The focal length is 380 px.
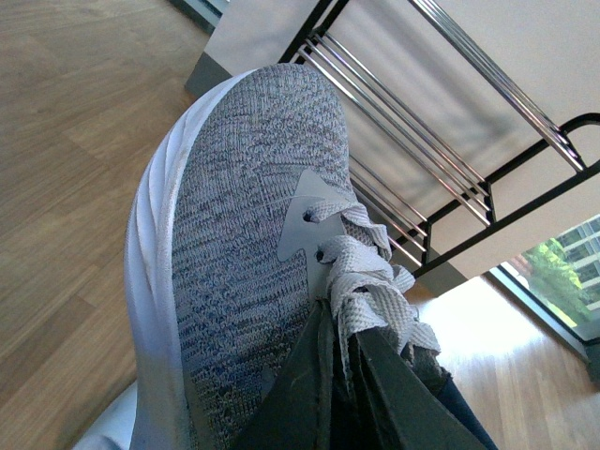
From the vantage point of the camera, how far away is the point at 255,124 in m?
0.138

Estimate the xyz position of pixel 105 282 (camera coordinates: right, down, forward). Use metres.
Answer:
(-0.311, 0.084, 0.597)

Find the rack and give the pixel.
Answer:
[421, 132]

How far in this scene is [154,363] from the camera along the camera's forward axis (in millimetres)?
103

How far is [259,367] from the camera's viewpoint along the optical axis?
96 millimetres

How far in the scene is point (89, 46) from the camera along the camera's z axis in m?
0.897

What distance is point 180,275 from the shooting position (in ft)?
0.351

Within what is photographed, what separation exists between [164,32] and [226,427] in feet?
4.083

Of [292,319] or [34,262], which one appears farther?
[34,262]

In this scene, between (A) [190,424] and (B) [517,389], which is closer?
(A) [190,424]

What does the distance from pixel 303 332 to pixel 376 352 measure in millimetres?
15

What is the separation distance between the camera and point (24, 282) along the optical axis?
530mm

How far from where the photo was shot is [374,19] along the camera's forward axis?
678 mm

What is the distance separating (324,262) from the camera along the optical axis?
0.344ft

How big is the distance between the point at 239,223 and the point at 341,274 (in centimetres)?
3.9

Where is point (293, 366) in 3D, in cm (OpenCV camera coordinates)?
(-0.1, 2.6, 7.0)

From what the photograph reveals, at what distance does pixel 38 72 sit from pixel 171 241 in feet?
2.901

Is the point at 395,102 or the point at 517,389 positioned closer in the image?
the point at 395,102
